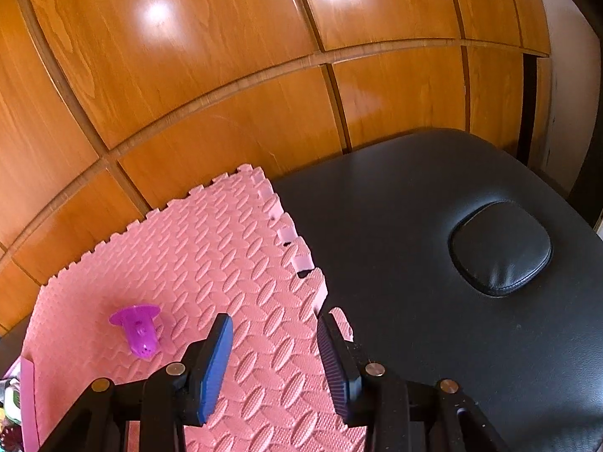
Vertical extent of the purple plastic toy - 43mm
